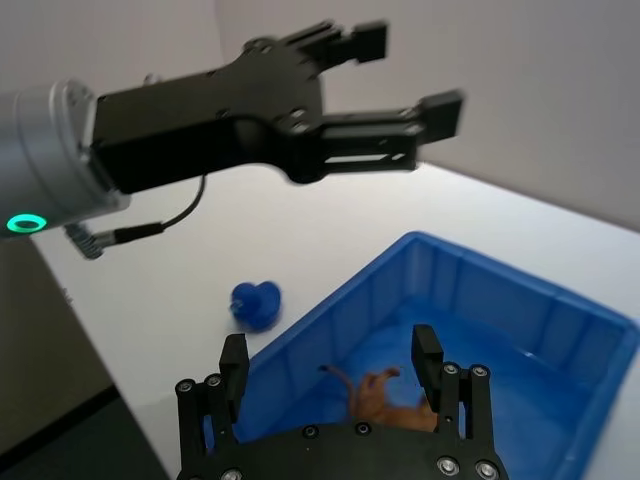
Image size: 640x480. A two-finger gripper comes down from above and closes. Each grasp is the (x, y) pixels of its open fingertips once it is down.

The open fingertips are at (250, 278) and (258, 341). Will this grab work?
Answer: Yes

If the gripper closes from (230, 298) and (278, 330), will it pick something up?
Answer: Yes

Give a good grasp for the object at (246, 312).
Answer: [[223, 335], [288, 281]]

